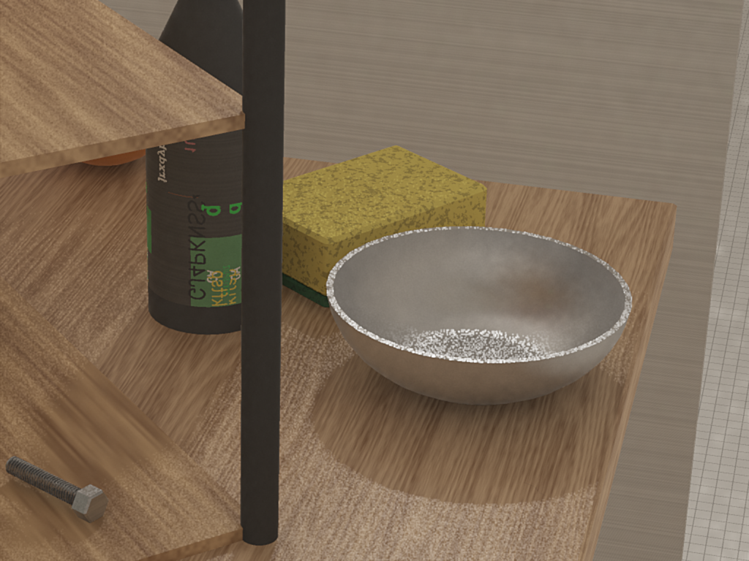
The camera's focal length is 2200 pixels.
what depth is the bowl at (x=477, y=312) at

106.7 centimeters

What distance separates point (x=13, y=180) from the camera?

121.2 centimeters

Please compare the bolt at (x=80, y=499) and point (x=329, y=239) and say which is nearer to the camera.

the bolt at (x=80, y=499)

